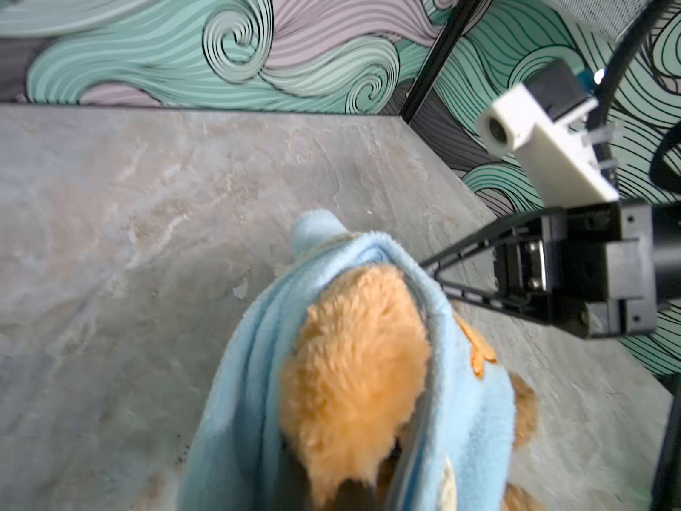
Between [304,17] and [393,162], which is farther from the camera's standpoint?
[393,162]

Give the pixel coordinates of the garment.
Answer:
(469,420)

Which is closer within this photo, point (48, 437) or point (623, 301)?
point (623, 301)

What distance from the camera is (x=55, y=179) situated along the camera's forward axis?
28.0cm

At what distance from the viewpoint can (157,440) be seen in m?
0.20

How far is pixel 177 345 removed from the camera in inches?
9.39

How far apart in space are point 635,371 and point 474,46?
25.86 inches

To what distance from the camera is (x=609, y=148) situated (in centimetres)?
19.7

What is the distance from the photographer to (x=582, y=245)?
0.17 m

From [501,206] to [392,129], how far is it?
0.993 ft

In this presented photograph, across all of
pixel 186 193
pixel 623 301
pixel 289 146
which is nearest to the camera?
pixel 623 301

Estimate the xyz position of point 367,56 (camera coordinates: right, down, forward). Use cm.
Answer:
(5.5, -39.1, 62.2)

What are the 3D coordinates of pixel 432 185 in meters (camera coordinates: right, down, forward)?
(0.184, -0.131, 0.603)

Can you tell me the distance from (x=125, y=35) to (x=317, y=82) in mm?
335

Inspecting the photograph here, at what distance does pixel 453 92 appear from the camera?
2.370 ft

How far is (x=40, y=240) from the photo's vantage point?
240 millimetres

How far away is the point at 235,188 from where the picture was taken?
37.7 cm

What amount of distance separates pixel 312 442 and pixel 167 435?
203 millimetres
